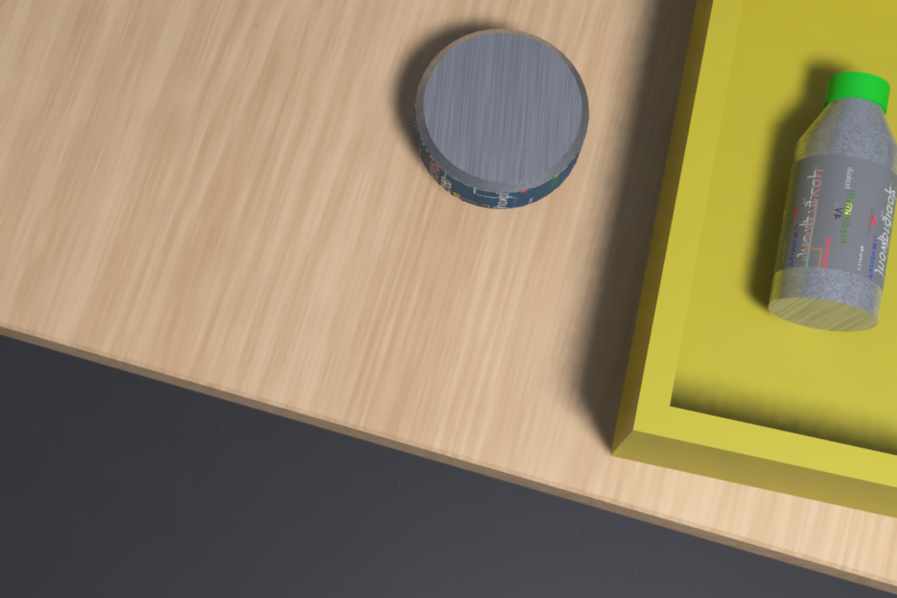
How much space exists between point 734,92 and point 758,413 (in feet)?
0.55

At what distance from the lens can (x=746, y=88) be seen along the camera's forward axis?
0.79 metres

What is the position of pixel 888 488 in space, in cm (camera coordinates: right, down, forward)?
(19.2, 8.2, 67.4)

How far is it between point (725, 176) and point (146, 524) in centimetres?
82.8

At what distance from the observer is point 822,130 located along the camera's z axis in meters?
0.74

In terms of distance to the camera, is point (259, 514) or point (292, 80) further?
point (259, 514)

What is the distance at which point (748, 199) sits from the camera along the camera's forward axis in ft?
2.54

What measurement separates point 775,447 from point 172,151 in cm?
33.0

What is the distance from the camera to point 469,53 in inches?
29.74

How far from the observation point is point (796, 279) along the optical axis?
2.363 ft

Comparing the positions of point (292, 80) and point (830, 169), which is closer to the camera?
point (830, 169)

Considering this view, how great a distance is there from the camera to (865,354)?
29.80 inches

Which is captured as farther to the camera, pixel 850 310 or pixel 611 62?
pixel 611 62

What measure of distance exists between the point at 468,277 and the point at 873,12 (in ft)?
0.84

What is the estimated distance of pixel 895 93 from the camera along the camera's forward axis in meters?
0.79

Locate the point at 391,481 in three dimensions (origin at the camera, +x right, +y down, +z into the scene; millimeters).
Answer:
(-54, 172, 1454)

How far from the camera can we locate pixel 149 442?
1457mm
